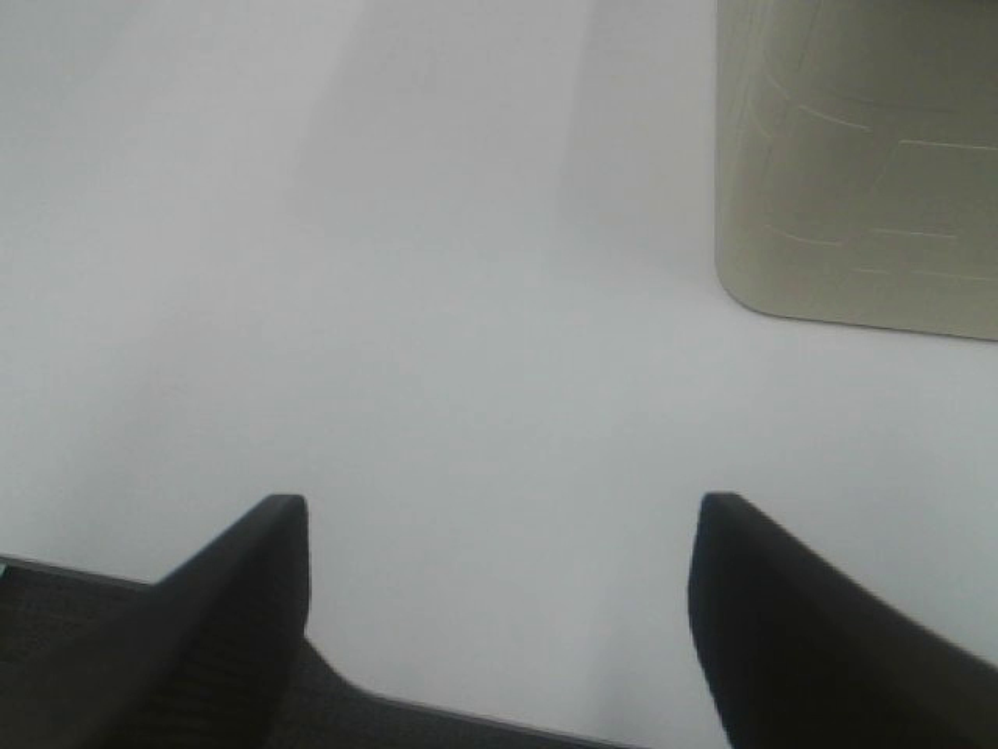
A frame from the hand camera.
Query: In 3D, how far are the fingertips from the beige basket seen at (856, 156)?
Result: 0.249 m
